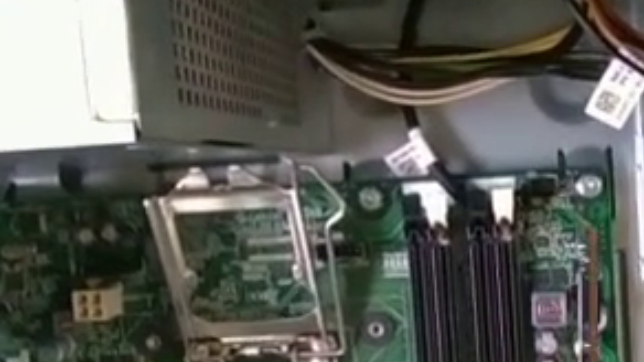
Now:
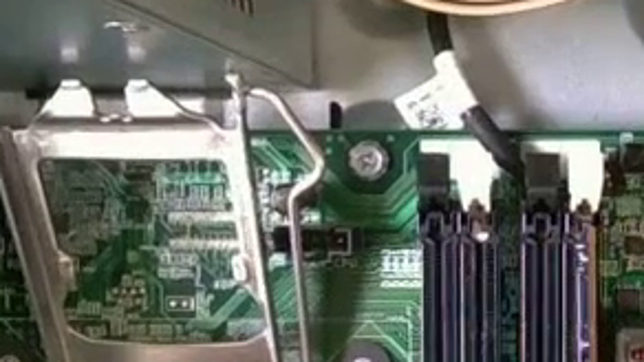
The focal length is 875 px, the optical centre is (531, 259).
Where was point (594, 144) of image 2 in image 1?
[511, 180]
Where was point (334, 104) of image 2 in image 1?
[345, 163]
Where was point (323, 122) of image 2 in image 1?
[339, 175]
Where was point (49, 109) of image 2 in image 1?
[182, 185]
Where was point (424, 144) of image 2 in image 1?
[405, 187]
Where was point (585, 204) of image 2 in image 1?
[504, 219]
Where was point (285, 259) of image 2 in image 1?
[324, 263]
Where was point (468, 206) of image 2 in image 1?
[433, 225]
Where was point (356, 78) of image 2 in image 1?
[359, 144]
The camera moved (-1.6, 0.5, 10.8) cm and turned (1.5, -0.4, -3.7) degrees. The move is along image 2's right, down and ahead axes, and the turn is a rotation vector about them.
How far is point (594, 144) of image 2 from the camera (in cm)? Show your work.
Same point in image 1: (511, 180)
Lens distortion: small
With the camera's turn undone = (511, 180) rotated by (-1.5, 0.4, 3.7) degrees = (522, 202)
Parallax in x = 522 - 594 = -72 px
Pixels from centre = 522 - 531 = -9 px
Depth = (focal length * move right - pixels from centre * move ahead) / parallax = (875 * (-1.6) - (-9) * 10.8) / (-72) = (-1400 - (-97.2)) / (-72) = -1302.8 / (-72) = 18.1 cm
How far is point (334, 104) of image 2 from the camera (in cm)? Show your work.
Same point in image 1: (345, 163)
Lens distortion: small
With the camera's turn undone = (345, 163) rotated by (-1.5, 0.4, 3.7) degrees = (358, 175)
Parallax in y = 175 - 104 = 71 px
Pixels from centre = 175 - 259 = -84 px
Depth = (focal length * move down - pixels from centre * move ahead) / parallax = (875 * 0.5 - (-84) * 10.8) / 71 = (437.5 - (-907.2)) / 71 = 1344.7 / 71 = 18.9 cm
